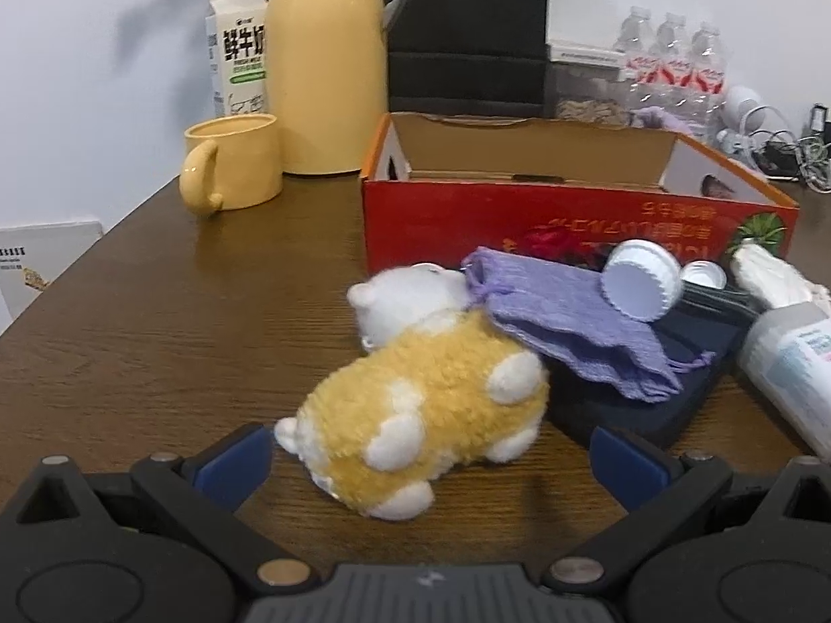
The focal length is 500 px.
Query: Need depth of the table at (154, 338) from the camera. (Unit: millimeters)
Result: about 280 mm
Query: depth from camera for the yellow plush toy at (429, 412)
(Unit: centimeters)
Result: about 17.4 cm
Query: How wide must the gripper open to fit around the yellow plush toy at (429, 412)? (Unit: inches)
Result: about 2.1 in
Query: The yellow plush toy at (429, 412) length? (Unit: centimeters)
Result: about 9.2 cm
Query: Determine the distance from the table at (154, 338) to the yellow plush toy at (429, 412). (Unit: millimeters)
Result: about 204 mm
